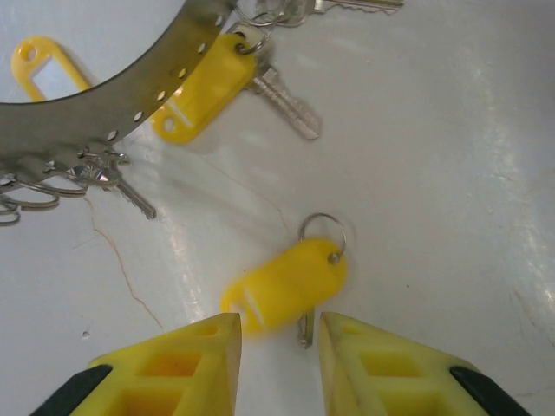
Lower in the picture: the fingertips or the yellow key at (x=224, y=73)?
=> In the picture, the fingertips appear lower than the yellow key at (x=224, y=73).
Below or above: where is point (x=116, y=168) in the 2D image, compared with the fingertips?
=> In the 2D image, point (x=116, y=168) is above the fingertips.
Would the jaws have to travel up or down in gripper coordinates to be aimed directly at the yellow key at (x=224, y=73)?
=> The gripper should go up.
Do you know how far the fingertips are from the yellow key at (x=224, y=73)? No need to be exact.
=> Around 9 cm, I'd say.
